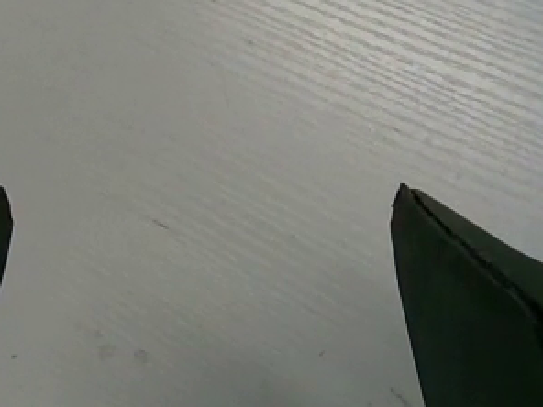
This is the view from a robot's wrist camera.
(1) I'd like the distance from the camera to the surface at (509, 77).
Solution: About 10.3 inches
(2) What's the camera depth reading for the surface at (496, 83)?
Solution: About 10.3 inches
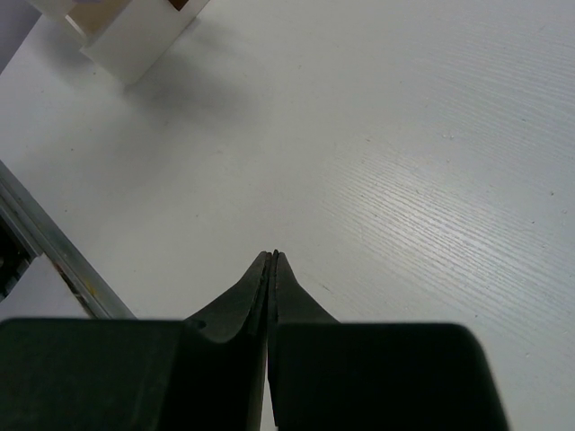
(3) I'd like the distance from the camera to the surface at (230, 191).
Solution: About 15.4 inches
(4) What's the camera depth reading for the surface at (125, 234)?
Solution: About 17.1 inches
